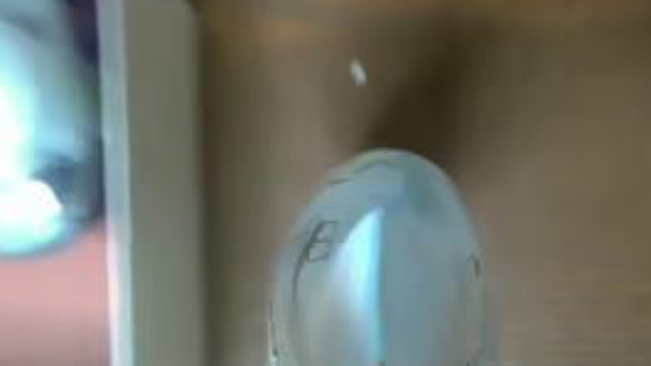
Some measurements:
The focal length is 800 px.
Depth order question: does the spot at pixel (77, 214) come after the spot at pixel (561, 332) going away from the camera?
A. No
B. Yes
A
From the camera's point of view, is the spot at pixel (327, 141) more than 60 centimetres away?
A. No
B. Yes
A
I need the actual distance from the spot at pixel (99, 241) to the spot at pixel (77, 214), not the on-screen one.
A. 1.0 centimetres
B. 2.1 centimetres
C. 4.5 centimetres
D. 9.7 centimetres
D
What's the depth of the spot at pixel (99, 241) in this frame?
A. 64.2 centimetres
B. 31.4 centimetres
B
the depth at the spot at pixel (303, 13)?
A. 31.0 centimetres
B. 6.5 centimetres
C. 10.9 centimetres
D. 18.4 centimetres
A
